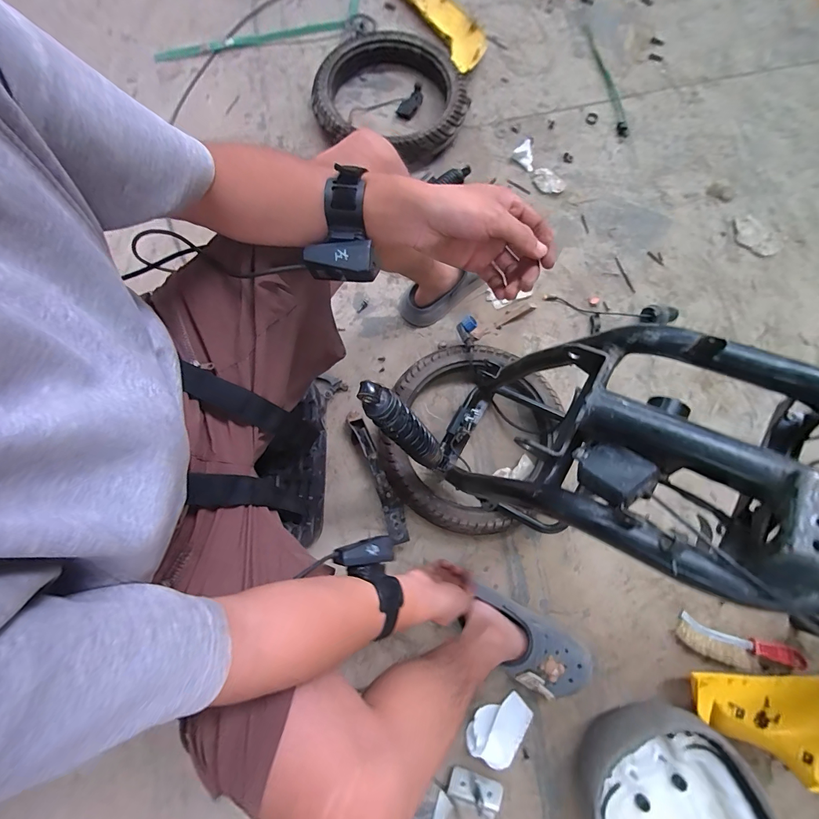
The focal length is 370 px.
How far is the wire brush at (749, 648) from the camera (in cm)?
69.8
